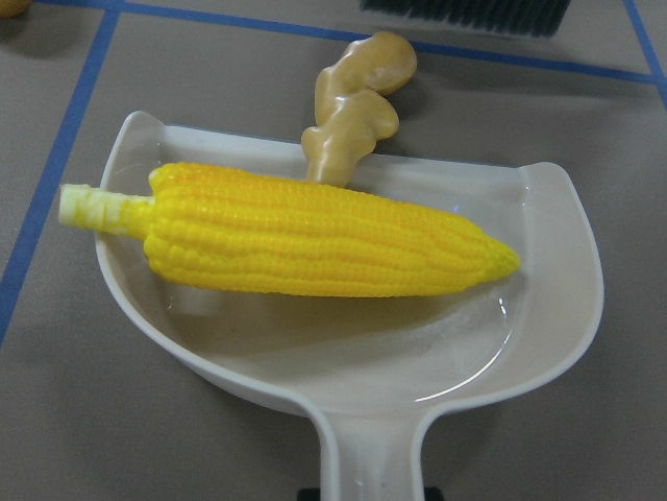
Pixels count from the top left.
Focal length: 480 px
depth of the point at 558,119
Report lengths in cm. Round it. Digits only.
33

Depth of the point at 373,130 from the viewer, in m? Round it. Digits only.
0.27

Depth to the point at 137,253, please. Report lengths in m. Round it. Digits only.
0.21

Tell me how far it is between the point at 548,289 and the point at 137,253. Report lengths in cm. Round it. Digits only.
20

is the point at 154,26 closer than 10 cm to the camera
no

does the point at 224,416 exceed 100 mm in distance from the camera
yes

